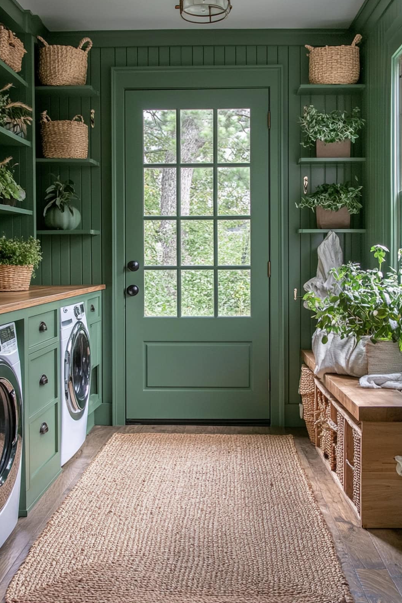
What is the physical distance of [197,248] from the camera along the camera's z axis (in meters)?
3.83

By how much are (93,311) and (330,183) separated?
1.78 meters

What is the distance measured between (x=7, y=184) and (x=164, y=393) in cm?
169

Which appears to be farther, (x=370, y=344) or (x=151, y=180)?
(x=151, y=180)

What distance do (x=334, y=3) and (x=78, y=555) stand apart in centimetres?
325

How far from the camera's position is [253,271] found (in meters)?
3.82

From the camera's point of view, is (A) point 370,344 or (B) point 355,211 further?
(B) point 355,211

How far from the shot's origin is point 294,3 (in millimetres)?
3357

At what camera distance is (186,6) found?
3037mm

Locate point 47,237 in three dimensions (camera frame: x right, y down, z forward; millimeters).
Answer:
(-1049, -436, 3866)

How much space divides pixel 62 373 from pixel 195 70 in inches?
86.8

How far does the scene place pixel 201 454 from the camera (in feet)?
10.7

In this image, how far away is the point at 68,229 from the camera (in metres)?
3.71

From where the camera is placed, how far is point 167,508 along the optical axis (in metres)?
2.53

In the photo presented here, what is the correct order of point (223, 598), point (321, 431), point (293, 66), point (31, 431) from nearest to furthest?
point (223, 598) < point (31, 431) < point (321, 431) < point (293, 66)

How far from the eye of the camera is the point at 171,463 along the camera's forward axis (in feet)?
10.2

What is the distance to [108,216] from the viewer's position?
12.7ft

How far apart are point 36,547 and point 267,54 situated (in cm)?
322

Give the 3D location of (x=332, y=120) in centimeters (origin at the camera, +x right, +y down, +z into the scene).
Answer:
(84, -116, 358)

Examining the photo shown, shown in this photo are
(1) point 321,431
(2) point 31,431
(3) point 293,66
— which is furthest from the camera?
(3) point 293,66

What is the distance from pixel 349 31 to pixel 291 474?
2848 millimetres

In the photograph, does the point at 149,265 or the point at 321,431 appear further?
the point at 149,265

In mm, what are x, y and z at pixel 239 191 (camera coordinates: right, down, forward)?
(257, -746, 3799)
